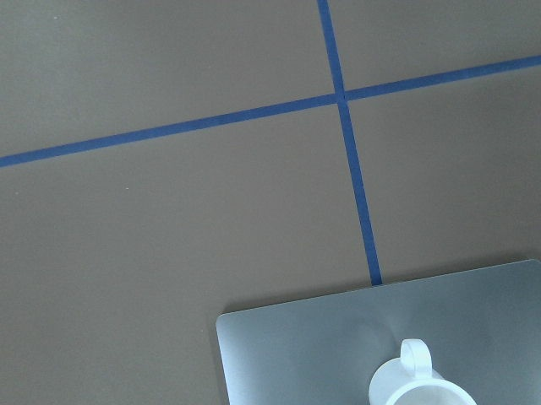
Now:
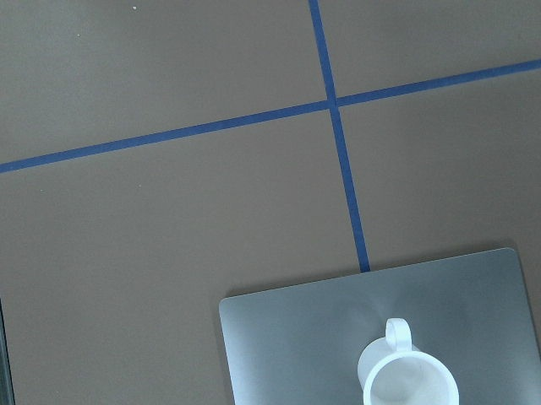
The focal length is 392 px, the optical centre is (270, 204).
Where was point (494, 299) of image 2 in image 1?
[519, 315]
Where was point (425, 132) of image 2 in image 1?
[444, 130]
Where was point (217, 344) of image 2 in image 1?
[213, 365]
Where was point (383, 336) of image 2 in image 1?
[397, 356]
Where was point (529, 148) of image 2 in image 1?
out of view
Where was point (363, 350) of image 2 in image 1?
[375, 372]
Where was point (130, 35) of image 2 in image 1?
[116, 20]
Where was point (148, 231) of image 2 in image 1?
[136, 239]
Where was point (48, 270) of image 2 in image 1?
[25, 282]
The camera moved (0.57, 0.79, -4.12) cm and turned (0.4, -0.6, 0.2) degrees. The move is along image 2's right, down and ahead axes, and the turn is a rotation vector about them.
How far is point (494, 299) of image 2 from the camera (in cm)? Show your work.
In image 1: (519, 315)
Lens distortion: small
Corrected for the turn = (519, 315) rotated by (-0.4, 0.6, -0.2) degrees = (526, 318)
Shift in x = 526 − 494 = 32 px
Pixels from centre = 526 − 270 = 256 px
Depth = (focal length × move right − pixels from centre × move ahead) ÷ shift = (392 × 0.57 − 256 × (-4.12)) ÷ 32 = (223.44 − (-1054.72)) ÷ 32 = 1278.16 ÷ 32 = 39.9 cm
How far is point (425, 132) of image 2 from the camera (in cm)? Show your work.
In image 1: (444, 130)
Lens distortion: small
Corrected for the turn = (444, 130) rotated by (-0.4, 0.6, -0.2) degrees = (448, 132)
Shift in x = 448 − 425 = 23 px
Pixels from centre = 448 − 270 = 178 px
Depth = (focal length × move right − pixels from centre × move ahead) ÷ shift = (392 × 0.57 − 178 × (-4.12)) ÷ 23 = (223.44 − (-733.36)) ÷ 23 = 956.8 ÷ 23 = 41.6 cm
